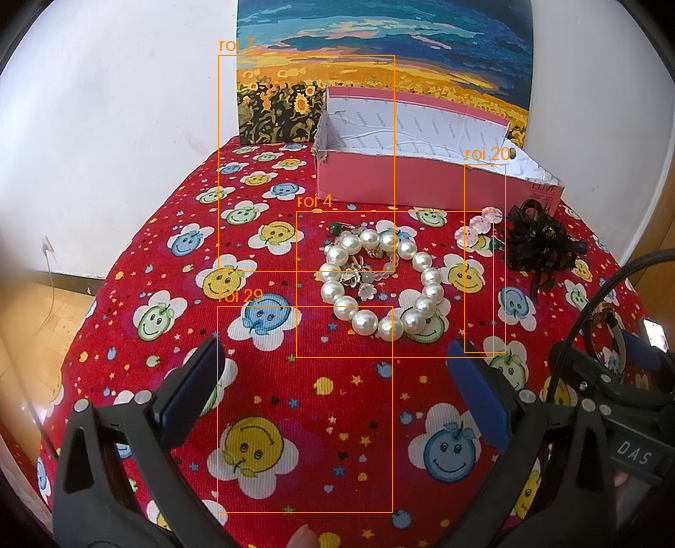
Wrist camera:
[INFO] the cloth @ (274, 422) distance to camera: 9.7 centimetres
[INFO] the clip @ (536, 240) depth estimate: 14.6 centimetres
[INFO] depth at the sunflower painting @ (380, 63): 28.3 centimetres
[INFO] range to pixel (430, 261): 16.1 centimetres
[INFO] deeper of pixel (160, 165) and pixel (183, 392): pixel (160, 165)
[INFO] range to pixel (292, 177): 26.3 centimetres
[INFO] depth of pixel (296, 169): 27.8 centimetres
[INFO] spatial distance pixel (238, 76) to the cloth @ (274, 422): 42.7 centimetres
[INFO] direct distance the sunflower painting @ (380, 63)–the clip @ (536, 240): 31.9 centimetres
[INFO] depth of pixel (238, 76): 29.4 centimetres
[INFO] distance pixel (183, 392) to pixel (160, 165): 55.2 centimetres
